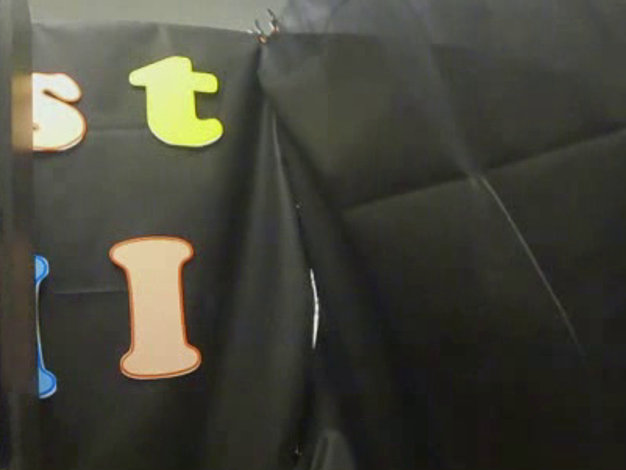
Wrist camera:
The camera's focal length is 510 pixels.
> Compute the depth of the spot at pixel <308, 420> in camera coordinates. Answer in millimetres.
359 millimetres
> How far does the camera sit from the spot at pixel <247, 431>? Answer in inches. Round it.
14 inches
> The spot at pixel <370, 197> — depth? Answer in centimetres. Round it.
29 centimetres
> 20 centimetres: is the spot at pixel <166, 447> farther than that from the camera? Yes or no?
yes
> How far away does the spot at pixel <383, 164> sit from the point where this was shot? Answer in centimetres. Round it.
28 centimetres
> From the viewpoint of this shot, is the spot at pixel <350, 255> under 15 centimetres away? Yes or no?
no
